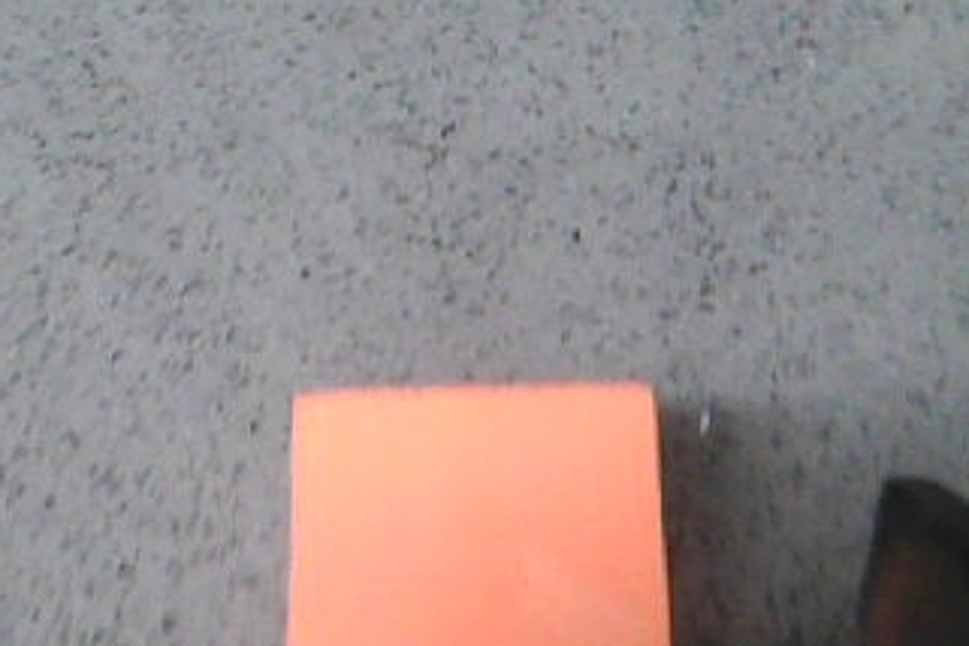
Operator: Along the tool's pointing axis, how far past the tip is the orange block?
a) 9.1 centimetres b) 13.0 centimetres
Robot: a
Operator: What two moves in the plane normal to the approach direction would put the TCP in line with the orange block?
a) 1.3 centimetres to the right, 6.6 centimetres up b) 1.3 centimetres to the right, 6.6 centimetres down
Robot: b
